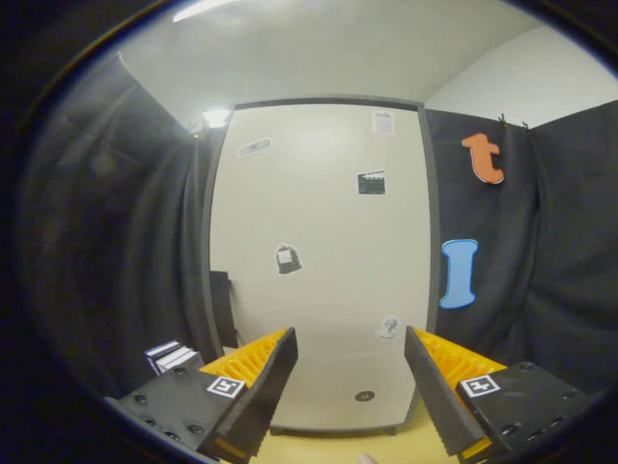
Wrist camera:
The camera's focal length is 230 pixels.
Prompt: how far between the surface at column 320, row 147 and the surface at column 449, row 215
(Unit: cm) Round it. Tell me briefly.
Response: Roughly 64 centimetres.

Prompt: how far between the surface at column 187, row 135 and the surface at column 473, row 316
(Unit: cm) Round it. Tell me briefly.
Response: Roughly 159 centimetres.

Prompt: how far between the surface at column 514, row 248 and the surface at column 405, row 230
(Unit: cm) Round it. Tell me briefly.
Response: Roughly 66 centimetres.

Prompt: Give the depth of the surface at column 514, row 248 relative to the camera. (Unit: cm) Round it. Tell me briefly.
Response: 58 centimetres from the camera.

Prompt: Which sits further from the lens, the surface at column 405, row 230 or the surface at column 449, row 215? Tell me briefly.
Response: That's the surface at column 449, row 215.

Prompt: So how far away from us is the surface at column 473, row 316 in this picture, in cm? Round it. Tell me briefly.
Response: Estimated at 66 centimetres.

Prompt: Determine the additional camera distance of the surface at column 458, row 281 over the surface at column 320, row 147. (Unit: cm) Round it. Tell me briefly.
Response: 35 centimetres, approximately.

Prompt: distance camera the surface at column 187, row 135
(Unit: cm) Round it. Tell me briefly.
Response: Roughly 91 centimetres.

